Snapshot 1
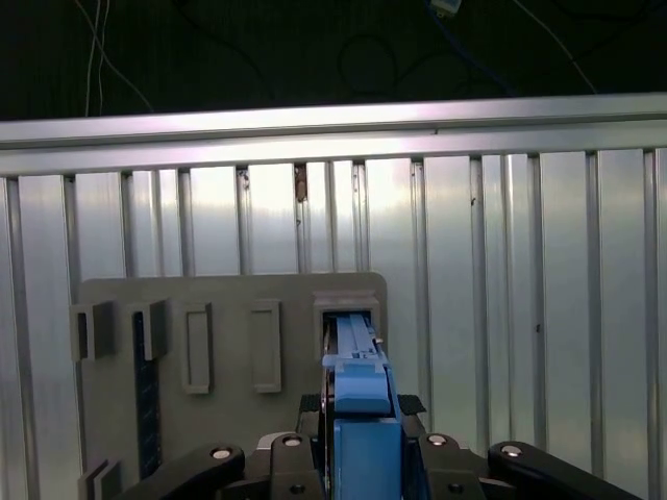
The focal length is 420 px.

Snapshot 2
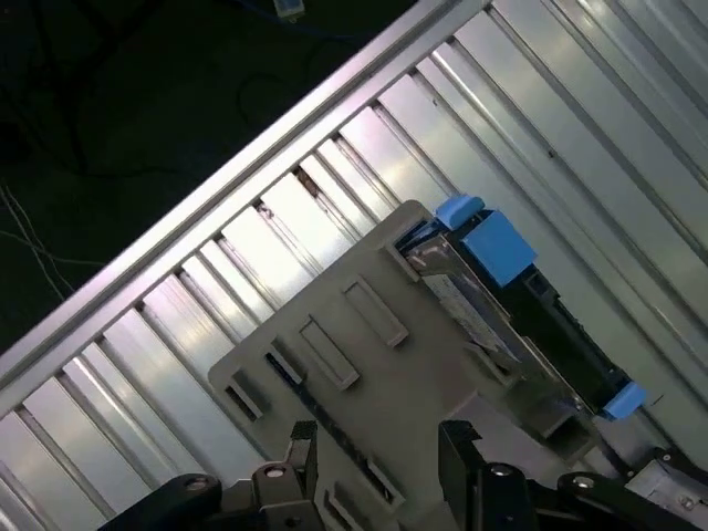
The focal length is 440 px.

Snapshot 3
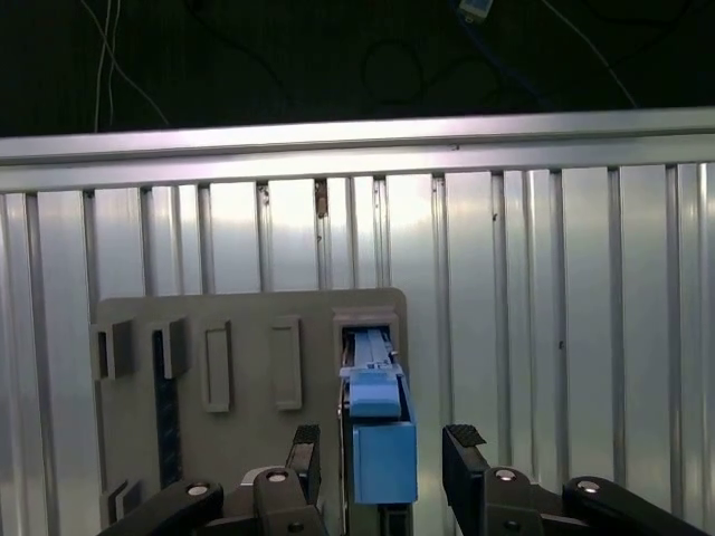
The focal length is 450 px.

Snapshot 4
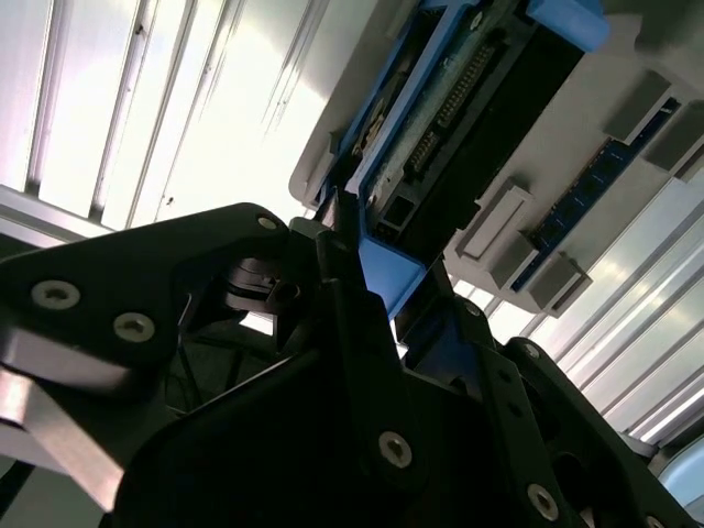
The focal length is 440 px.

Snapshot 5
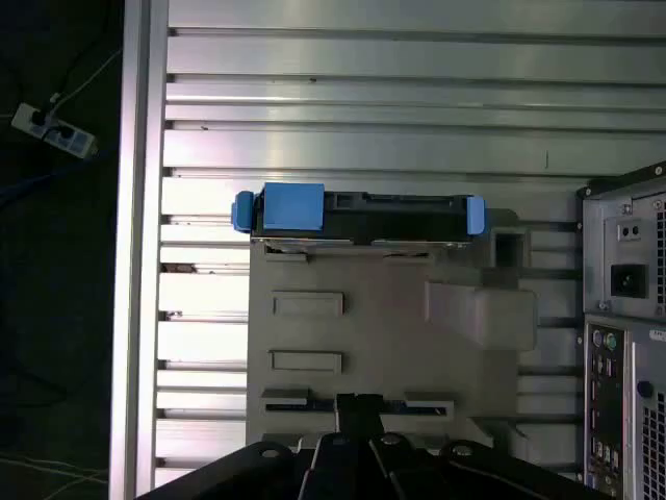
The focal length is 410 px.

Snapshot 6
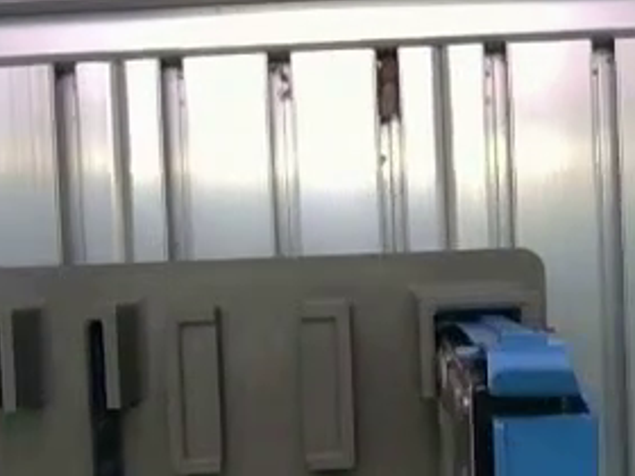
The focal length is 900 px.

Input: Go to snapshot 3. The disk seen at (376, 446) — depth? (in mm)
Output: 143 mm.
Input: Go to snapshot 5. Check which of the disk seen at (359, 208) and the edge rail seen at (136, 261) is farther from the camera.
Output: The edge rail.
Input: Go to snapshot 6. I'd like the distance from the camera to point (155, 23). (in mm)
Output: 341 mm.
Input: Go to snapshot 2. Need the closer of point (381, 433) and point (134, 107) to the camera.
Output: Point (381, 433).
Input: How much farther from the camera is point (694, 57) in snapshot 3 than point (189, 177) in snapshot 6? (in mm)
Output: 679 mm.
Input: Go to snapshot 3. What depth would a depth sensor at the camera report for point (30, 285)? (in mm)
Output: 301 mm.
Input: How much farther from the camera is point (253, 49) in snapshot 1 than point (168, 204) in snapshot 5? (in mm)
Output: 710 mm.
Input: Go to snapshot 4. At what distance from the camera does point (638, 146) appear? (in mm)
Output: 234 mm.
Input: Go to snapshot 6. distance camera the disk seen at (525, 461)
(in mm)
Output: 169 mm.
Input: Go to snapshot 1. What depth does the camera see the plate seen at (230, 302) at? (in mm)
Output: 274 mm.
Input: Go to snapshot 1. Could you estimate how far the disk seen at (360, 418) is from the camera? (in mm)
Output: 129 mm.
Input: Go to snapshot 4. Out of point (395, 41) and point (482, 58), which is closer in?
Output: Point (482, 58).
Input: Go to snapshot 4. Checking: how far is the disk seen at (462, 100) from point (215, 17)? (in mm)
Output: 183 mm.
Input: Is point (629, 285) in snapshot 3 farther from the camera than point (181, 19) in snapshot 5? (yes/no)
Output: No.
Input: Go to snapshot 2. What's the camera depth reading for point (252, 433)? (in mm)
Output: 325 mm.
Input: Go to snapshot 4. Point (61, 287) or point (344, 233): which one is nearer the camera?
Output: Point (61, 287).
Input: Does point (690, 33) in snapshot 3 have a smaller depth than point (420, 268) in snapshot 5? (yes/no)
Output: No.
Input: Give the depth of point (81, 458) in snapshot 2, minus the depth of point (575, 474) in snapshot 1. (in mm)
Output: 228 mm.
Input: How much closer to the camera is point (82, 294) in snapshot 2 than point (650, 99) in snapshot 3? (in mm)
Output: 694 mm.
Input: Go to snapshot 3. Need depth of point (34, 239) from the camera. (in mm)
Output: 302 mm.
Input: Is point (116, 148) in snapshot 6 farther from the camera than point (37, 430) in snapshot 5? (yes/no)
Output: No.
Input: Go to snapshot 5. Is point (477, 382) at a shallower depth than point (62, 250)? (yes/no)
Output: Yes.
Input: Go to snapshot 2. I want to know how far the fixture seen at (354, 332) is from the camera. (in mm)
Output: 324 mm.
